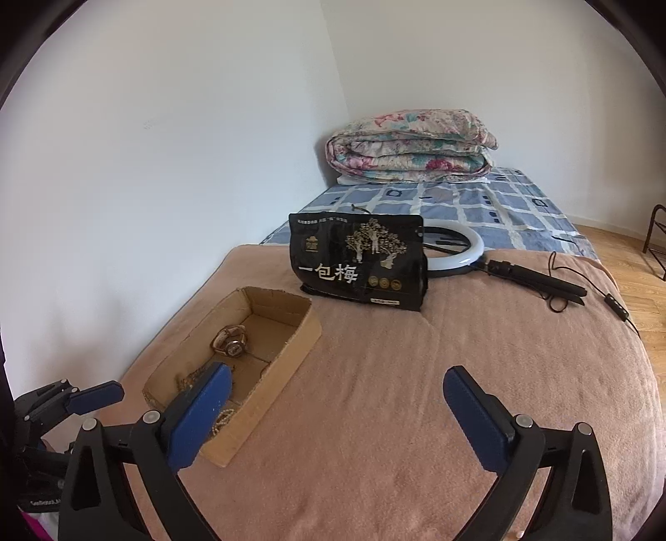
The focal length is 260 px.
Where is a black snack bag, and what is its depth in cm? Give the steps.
Pixel: (361, 258)
Endpoints: (356, 301), (359, 214)
Apparent size = √((359 − 356)² + (301 − 214)²) = 87 px
True size ≈ 14.3 cm
Distance from the camera = focal length × true size / apparent size = 260 × 14.3 / 87 = 42.7 cm
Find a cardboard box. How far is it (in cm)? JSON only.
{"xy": [281, 322], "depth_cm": 42.8}
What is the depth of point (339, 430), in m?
0.263
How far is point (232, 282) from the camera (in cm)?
57.7
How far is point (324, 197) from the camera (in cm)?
104.9
